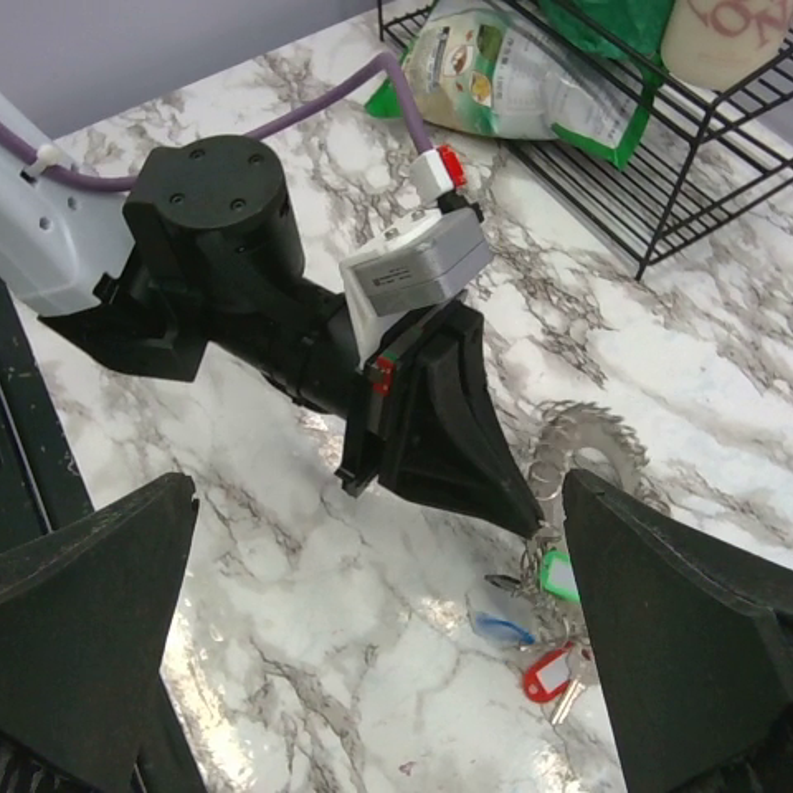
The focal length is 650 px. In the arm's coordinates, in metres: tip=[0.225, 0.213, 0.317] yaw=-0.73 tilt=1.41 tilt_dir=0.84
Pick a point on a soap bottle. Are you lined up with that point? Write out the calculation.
Soap bottle: pixel (717, 42)
Spot straight below the gripper: (407, 677)
Gap right in the image ≈ 0.218 m
Gap up in the image ≈ 0.360 m
Image right, in the arm's axes = (cos(yaw), sin(yaw)) = (cos(-0.73), sin(-0.73)) = (0.745, -0.667)
Image up, in the arm's axes = (-sin(yaw), cos(yaw)) = (0.667, 0.745)
Move = gap right × image right + gap up × image up = 0.218 × (0.745, -0.667) + 0.360 × (0.667, 0.745) = (0.403, 0.123) m
Target = tip + move = (0.225, 0.213) + (0.403, 0.123) = (0.628, 0.336) m
Length of the move = √(0.403² + 0.123²) = 0.421 m
Lined up (within 0.02 m)? 0.421 ≥ 0.02, so no
